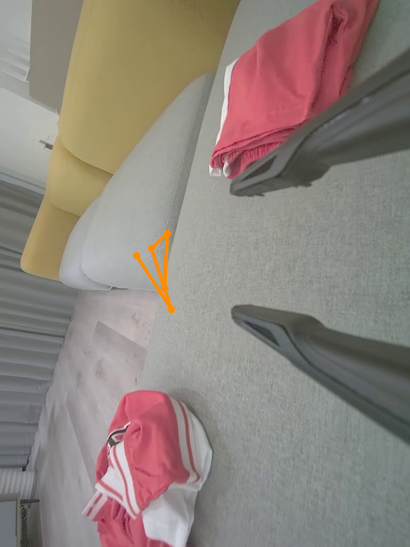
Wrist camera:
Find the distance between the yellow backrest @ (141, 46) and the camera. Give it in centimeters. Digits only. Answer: 72.7
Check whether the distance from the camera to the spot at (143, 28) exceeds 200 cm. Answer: No.
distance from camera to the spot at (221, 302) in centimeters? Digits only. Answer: 27.6
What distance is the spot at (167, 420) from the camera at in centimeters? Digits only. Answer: 24.4
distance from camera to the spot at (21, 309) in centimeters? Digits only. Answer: 322.7
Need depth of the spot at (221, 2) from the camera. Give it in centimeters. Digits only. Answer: 63.2
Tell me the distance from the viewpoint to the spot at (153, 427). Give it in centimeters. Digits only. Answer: 24.0
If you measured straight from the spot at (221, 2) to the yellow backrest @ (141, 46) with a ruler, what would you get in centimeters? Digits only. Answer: 24.4
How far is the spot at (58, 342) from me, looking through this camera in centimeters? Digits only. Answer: 339.4
